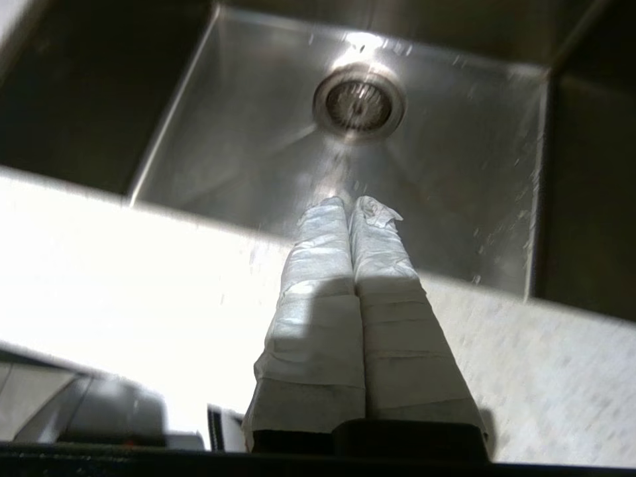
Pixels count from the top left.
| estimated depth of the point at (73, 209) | 0.252 m |
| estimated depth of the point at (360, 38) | 0.597 m |
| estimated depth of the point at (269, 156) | 0.530 m |
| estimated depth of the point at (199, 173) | 0.518 m |
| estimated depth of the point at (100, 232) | 0.246 m |
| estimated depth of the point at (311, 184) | 0.518 m |
